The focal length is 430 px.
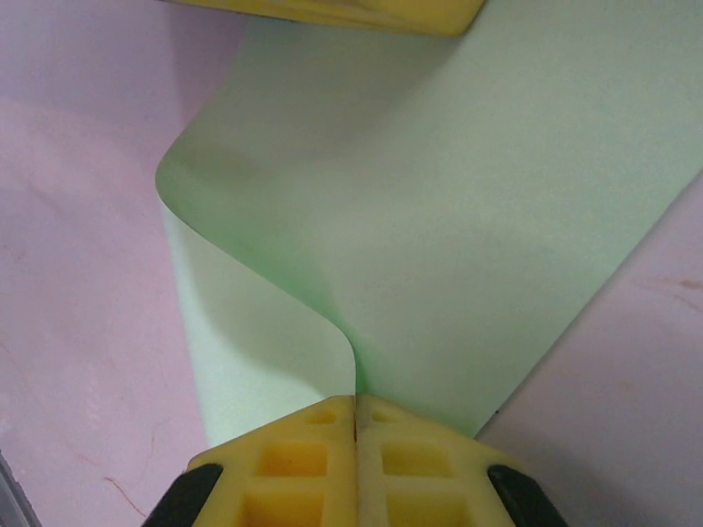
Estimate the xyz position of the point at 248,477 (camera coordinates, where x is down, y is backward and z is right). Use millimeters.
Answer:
(30, -61, -14)

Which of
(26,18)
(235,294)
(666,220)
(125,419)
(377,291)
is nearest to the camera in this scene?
(666,220)

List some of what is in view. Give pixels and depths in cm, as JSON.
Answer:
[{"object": "sheet", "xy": [473, 220], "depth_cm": 8.1}]

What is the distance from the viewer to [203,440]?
0.426 ft

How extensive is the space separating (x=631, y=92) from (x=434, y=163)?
0.109 ft

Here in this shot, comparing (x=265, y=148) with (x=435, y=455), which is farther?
(x=265, y=148)

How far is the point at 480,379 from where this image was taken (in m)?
0.082

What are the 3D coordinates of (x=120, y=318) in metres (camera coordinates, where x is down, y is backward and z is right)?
(0.020, -0.152, -0.081)

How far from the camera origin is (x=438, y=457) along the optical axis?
2.78 inches

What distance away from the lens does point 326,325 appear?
101mm

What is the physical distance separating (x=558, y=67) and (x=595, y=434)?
0.062 metres

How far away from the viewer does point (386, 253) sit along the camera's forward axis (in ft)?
0.301

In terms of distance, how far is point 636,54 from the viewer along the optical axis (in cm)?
6.6

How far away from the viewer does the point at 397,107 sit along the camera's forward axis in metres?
0.088

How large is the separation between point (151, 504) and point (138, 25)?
6.29 inches

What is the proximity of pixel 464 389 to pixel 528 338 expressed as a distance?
0.64 inches

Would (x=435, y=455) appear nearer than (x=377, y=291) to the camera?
Yes

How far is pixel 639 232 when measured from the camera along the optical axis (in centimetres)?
6.7
